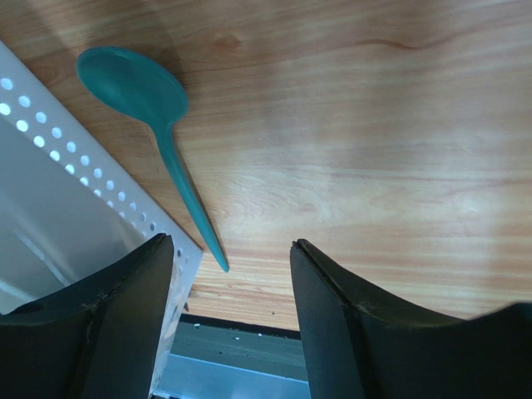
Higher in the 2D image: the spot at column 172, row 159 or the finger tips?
The spot at column 172, row 159 is higher in the 2D image.

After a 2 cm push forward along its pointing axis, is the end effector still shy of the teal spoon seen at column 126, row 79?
Yes.

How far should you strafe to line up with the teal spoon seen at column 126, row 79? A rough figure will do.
Should be 4 cm left.

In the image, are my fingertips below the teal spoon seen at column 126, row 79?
Yes.

